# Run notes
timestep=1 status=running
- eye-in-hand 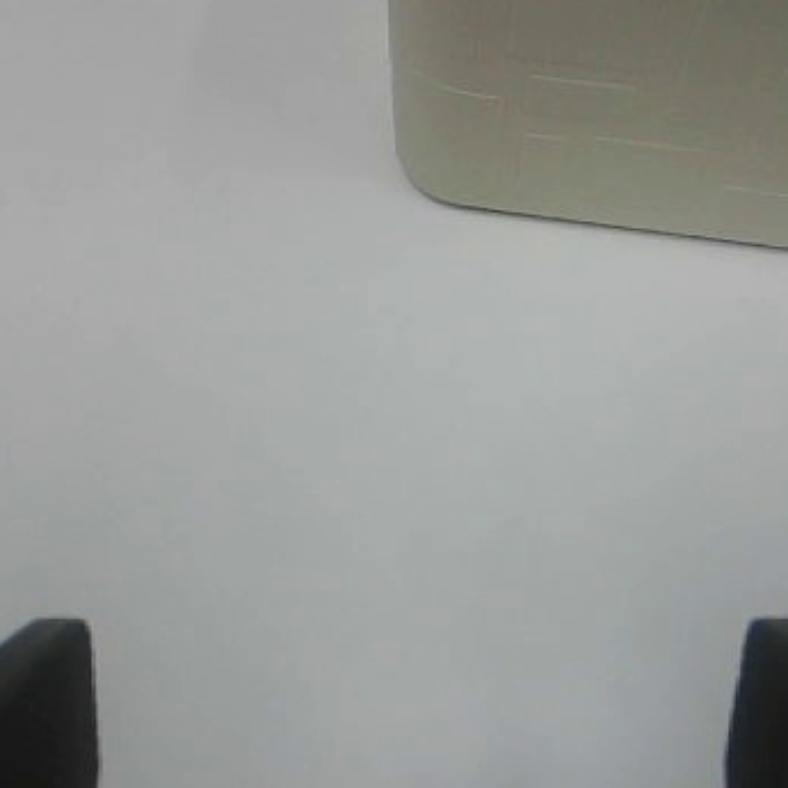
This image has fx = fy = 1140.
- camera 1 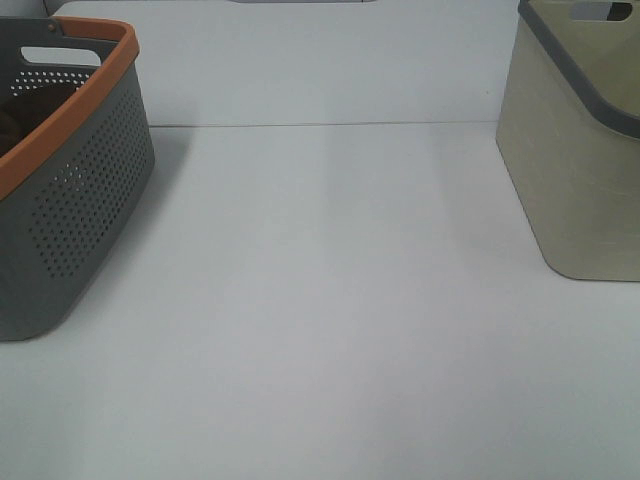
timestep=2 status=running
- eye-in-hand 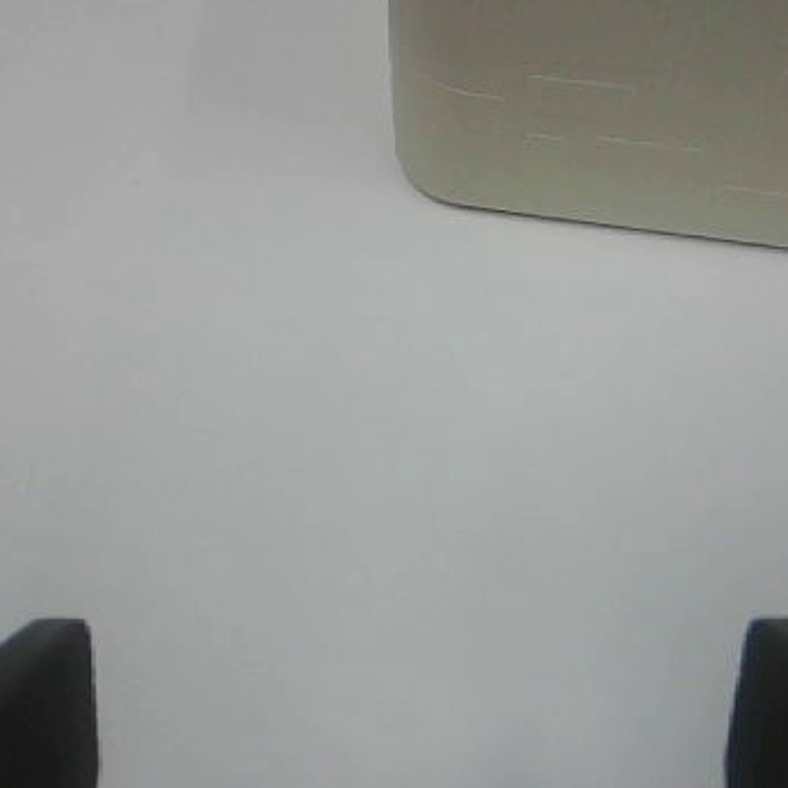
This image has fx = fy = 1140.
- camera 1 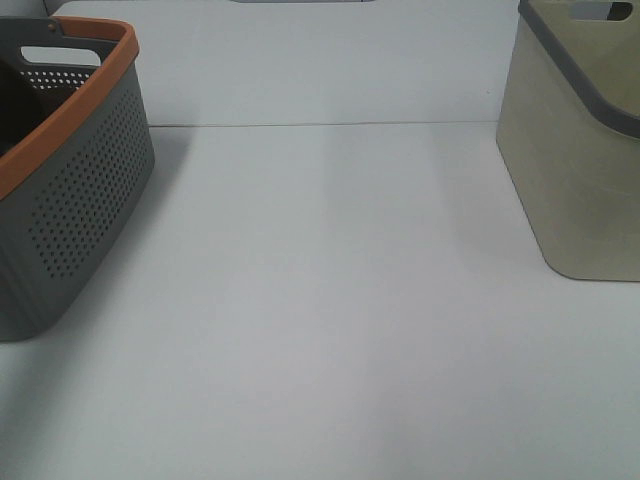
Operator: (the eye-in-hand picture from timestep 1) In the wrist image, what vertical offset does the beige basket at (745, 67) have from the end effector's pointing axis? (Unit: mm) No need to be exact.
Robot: 44 millimeters up
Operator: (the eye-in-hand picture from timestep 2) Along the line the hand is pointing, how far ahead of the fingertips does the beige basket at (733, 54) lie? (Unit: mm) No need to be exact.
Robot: 250 millimeters
